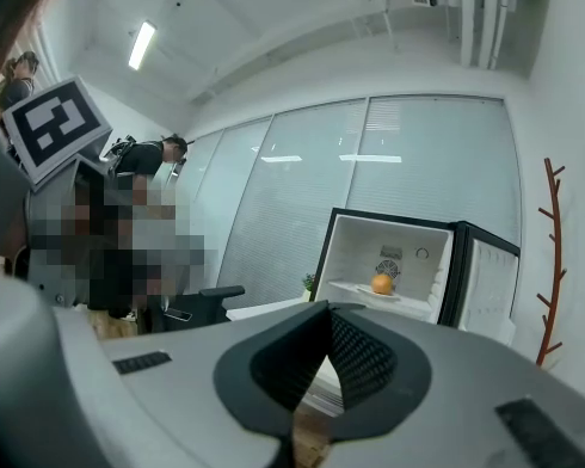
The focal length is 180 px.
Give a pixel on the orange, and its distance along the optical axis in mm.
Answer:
(382, 283), 498 mm

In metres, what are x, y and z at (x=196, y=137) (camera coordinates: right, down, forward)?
(-1.935, -1.794, 3.104)

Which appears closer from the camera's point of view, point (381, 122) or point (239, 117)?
point (381, 122)

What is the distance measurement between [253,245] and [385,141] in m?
1.28

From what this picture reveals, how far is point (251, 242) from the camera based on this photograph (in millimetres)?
1529

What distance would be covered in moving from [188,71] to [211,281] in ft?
12.22

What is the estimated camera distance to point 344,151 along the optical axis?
1.18 metres

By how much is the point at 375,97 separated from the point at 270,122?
114.7 centimetres

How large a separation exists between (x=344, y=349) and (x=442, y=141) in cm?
127.3

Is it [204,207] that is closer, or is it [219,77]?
[204,207]

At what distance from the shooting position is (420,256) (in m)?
0.57

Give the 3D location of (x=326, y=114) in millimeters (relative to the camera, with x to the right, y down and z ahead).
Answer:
(267, -1048, 1348)

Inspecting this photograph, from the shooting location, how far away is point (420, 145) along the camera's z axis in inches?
33.64

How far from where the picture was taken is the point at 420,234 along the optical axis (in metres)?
0.48

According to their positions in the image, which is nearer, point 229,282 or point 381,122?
point 381,122

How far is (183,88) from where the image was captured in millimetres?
2967

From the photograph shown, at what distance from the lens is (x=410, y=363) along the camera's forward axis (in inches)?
1.81

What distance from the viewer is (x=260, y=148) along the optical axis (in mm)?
1754
